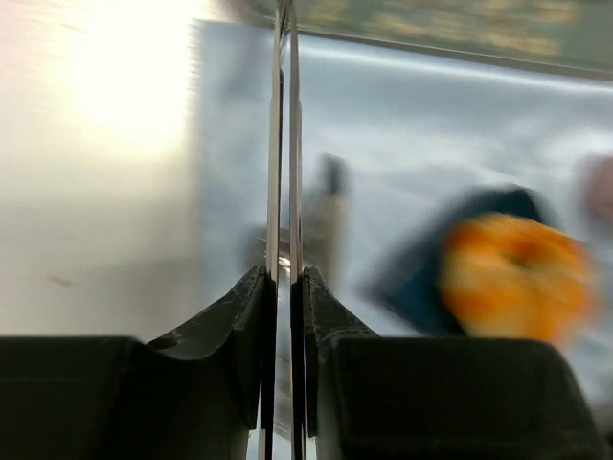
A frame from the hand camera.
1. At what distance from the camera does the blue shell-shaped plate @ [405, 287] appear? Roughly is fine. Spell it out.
two hundred seventy-five millimetres
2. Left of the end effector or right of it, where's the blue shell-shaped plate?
right
